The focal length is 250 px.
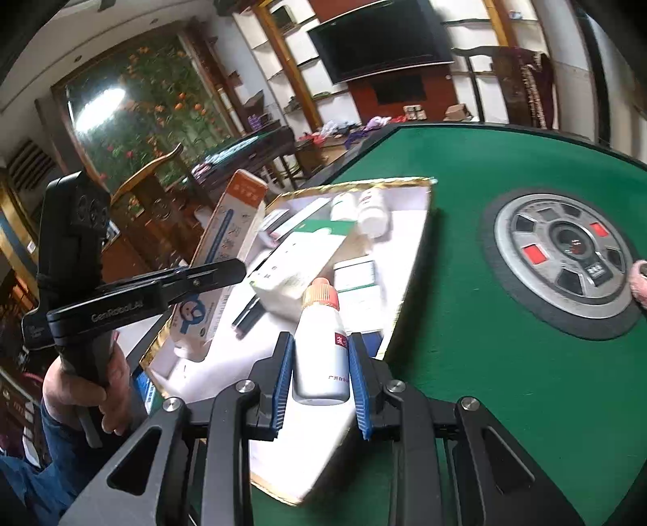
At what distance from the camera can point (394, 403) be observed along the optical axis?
0.071 meters

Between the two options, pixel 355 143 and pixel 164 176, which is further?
pixel 164 176

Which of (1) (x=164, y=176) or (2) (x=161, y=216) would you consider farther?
(1) (x=164, y=176)

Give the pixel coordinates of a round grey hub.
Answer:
(566, 259)

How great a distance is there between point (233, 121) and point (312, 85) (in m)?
1.179

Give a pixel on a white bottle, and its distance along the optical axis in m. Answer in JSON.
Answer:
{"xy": [321, 352], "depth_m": 0.105}

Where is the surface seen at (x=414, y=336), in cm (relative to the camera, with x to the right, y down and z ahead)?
(7.2, 4.7, 17.8)

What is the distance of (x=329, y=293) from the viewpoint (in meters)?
0.132

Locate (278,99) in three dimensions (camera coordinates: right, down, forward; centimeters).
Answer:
(-51.7, -216.3, 250.6)

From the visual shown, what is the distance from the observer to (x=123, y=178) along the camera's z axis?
77.03 inches

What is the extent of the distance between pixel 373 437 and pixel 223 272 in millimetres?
138

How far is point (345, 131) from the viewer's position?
2279mm

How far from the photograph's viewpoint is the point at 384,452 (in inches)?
4.92

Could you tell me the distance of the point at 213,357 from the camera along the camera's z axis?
234 mm

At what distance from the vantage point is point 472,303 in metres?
0.174

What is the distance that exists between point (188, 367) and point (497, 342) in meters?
0.294

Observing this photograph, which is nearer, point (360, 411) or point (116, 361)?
point (360, 411)

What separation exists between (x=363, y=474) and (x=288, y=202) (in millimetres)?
353

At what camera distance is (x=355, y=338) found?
11.1 centimetres
